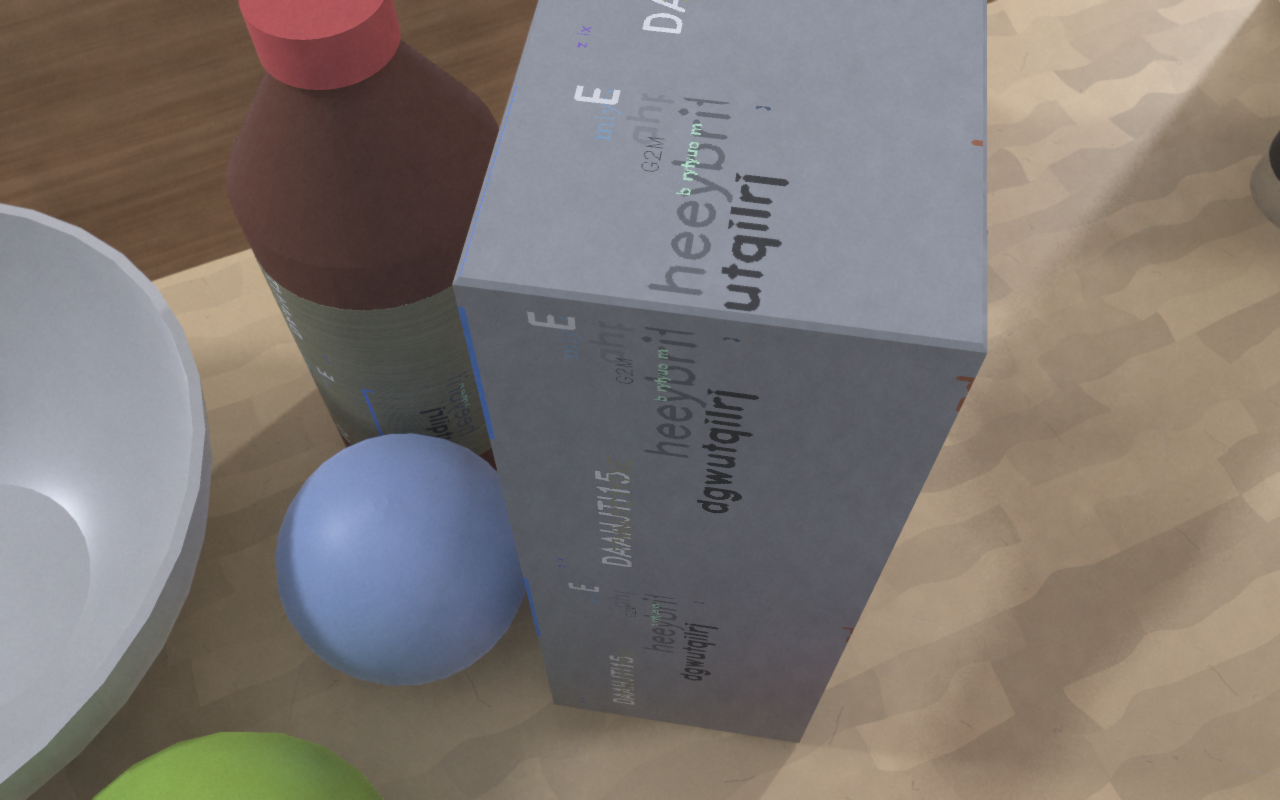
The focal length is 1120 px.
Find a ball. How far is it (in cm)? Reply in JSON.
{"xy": [400, 560], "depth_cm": 26.7}
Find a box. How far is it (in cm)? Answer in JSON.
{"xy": [724, 331], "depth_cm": 14.4}
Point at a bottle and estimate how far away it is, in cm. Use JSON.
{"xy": [364, 213], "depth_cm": 24.5}
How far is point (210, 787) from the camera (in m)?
0.23
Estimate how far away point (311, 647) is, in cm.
28.4
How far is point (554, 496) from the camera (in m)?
0.20
